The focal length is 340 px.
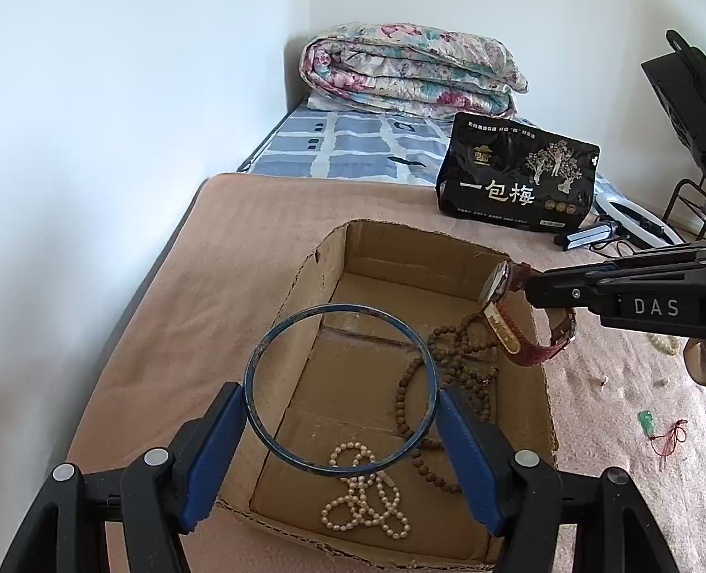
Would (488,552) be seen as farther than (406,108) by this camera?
No

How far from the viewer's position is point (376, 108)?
38.18 inches

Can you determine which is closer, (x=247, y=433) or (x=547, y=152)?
(x=247, y=433)

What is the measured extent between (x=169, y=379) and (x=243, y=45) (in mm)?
633

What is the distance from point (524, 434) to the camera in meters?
0.185

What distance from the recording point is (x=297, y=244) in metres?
0.383

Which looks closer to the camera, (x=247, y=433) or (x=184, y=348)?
(x=247, y=433)

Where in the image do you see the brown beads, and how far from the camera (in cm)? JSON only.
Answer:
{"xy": [453, 373], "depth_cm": 25.2}

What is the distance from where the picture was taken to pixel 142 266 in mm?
327

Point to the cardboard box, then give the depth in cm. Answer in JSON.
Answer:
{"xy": [320, 279], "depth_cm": 28.3}

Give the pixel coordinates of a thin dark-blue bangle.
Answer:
[340, 389]

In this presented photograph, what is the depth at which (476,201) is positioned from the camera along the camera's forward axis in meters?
0.440

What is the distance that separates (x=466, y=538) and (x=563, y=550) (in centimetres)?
8.3

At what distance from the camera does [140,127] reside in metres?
0.287

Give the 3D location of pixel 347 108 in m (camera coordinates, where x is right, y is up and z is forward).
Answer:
(-0.013, 0.561, 0.970)

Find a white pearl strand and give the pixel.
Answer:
[365,497]

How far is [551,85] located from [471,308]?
5.312ft

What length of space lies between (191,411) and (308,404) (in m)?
0.088

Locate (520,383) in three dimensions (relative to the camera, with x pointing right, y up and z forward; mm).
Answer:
(120, -68, 216)

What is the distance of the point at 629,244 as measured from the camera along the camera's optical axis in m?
0.480

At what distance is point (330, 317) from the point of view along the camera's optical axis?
29.2 centimetres
